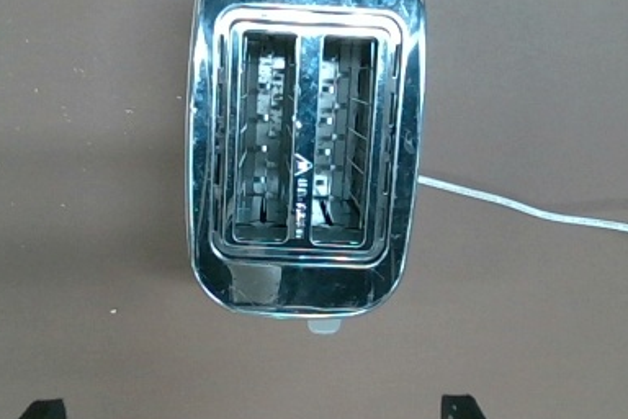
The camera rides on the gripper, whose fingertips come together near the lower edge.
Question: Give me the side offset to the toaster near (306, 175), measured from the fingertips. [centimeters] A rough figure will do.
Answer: right by 2

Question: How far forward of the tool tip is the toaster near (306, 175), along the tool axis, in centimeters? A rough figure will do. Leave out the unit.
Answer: 26

